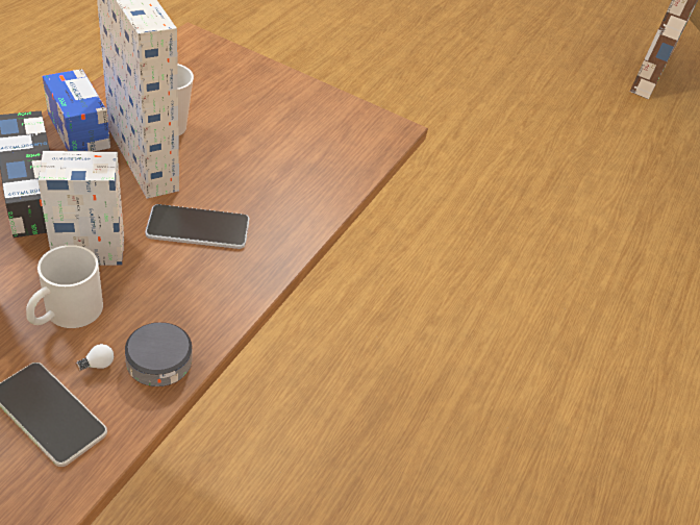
viewer distance to the box at [76, 111]:
127.4 cm
the bulb at [97, 358] depth from viewpoint:
102.1 cm
farther of the point at [666, 364] and the phone at [198, 226]:
the point at [666, 364]
the point at [70, 261] observed depth:
108.8 cm
estimated depth of the point at [144, 336]:
104.3 cm
farther from viewpoint the point at [51, 170] vs the point at [476, 182]:
the point at [476, 182]
